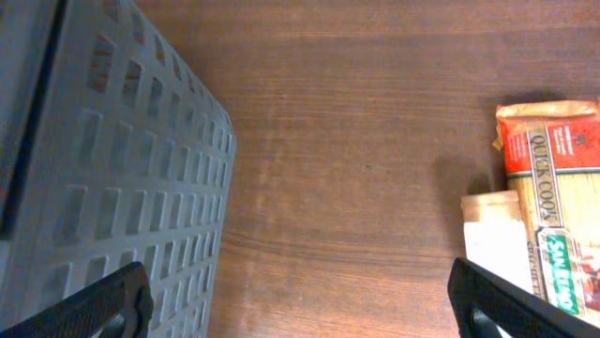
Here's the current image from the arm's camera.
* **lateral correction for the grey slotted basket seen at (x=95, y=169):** Left
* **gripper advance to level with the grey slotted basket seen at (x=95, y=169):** 6 centimetres
